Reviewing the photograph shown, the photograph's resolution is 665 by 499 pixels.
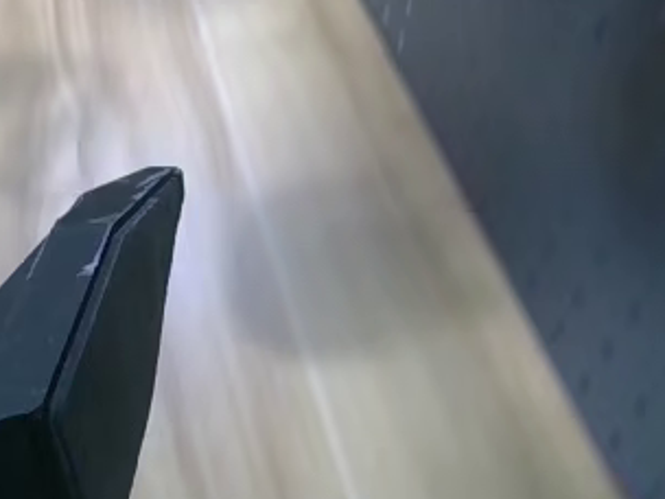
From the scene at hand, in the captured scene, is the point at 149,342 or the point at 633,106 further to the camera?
the point at 633,106

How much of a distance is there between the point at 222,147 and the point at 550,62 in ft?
0.541

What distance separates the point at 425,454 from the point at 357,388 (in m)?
0.036

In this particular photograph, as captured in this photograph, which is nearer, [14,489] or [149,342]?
[14,489]

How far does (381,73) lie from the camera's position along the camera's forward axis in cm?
47.0

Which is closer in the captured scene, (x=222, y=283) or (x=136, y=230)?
(x=136, y=230)

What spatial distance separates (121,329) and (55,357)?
15 mm

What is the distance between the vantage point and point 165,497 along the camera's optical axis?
0.307 metres

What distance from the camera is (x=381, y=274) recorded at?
382mm

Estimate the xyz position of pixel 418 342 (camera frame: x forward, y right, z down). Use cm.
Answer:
(36.2, 3.6, 3.8)

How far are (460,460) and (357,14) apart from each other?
0.916 ft

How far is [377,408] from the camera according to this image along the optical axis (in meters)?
0.340

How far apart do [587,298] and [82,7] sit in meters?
0.311

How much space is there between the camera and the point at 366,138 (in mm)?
434

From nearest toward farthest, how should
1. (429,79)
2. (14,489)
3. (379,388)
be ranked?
(14,489) → (379,388) → (429,79)

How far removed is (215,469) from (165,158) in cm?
15.4

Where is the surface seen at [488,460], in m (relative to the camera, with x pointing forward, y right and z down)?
(0.332, 0.059, 0.078)

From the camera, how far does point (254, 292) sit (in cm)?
36.6

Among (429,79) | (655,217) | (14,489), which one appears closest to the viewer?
(14,489)

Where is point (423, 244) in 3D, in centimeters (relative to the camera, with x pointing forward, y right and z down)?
(39.7, 4.2, -0.3)

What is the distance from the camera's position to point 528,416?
346 millimetres

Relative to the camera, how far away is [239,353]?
34.6cm

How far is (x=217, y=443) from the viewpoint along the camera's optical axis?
1.055ft
